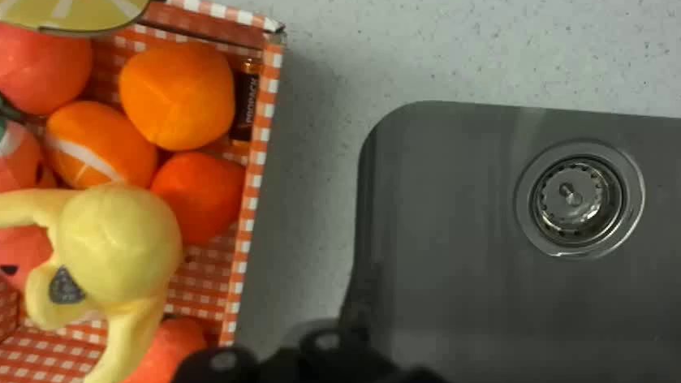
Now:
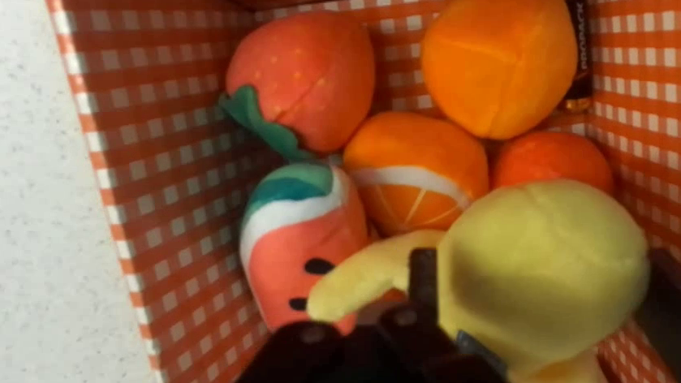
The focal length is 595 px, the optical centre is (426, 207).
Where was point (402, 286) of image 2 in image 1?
[39, 222]
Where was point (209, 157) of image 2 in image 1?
out of view
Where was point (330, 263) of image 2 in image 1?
out of view
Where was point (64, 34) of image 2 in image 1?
out of view
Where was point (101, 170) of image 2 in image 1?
out of view
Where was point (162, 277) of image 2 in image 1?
out of view
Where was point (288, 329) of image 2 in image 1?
on the gripper
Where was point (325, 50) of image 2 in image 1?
[37, 49]
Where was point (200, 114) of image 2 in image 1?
out of view
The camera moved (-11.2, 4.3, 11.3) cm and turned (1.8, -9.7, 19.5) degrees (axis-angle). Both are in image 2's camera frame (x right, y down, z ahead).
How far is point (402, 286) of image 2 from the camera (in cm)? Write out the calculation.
Same point in image 1: (39, 222)
Lens distortion: small
Without the rotation = (39, 222) rotated by (-1.8, 9.7, -19.5) degrees = (193, 340)
Disparity in x = 193 - 402 = -209 px
Pixels from centre = 193 - 426 = -233 px
Depth = (focal length × move right - pixels from centre × move ahead) / disparity = (595 × (-11.2) - (-233) × 11.3) / (-209) = (-6664 - (-2632.9)) / (-209) = -4031.1 / (-209) = 19.3 cm
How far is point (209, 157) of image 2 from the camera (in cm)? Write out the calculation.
Same point in image 1: out of view, so can't triangulate
Depth by eye ≈ 20.6 cm
